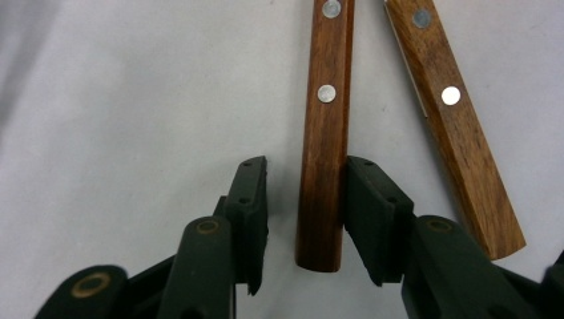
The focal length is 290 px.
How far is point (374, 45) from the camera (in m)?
0.10
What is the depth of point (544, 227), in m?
0.11
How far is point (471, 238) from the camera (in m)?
0.06
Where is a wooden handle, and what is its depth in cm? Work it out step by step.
Position in the image: (323, 140)
Opposite edges: (317, 270), (331, 19)
Apparent span = √((331 − 317)² + (270 − 19)²) = 251 px
Actual span ≈ 8.4 cm
Distance = focal length × actual span / apparent span = 290 × 8.4 / 251 = 9.7 cm
